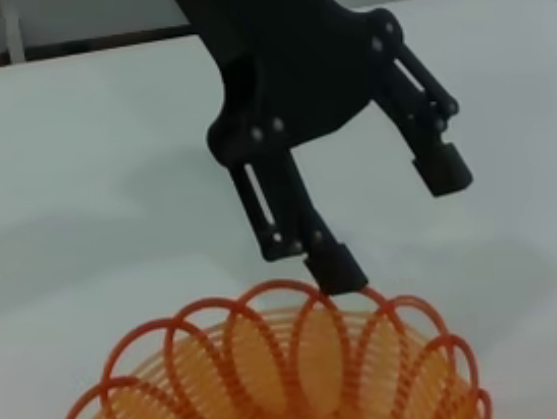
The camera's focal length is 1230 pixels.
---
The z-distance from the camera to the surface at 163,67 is 78 cm.
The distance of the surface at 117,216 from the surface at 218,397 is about 17 cm.
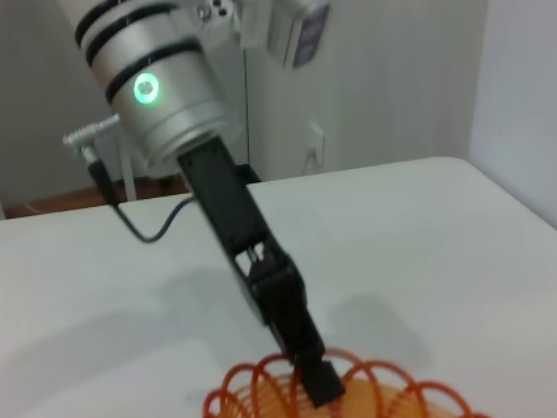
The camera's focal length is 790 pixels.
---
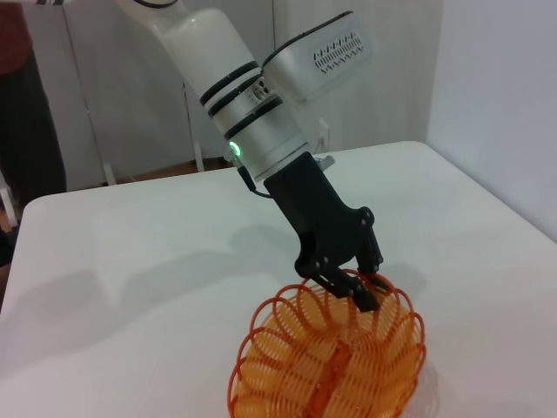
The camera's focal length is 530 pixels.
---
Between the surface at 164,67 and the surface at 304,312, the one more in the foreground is the surface at 304,312.
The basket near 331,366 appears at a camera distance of 44 cm.
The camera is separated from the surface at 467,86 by 75 cm.
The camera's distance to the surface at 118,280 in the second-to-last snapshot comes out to 67 cm.
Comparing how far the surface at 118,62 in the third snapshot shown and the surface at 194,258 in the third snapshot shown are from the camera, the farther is the surface at 118,62 in the third snapshot shown.
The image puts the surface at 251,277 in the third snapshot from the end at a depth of 59 cm.
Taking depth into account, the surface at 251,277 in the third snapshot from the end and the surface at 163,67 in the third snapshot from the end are 23 cm apart.
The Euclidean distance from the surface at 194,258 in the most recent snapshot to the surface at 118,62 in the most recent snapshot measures 135 cm.
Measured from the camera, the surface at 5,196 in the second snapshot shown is 197 cm away.
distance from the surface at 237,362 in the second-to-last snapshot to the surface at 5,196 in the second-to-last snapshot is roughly 154 cm
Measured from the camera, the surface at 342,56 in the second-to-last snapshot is 130 cm away.
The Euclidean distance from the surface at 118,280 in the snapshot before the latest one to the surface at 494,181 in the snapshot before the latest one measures 42 cm.
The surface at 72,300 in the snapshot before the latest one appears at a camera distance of 64 cm.
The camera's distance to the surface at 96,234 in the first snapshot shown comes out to 62 cm.
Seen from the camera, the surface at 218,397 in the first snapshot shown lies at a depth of 50 cm.
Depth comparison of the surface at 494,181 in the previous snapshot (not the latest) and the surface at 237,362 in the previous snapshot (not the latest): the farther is the surface at 494,181 in the previous snapshot (not the latest).
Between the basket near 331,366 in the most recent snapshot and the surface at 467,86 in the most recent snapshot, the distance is 49 cm.
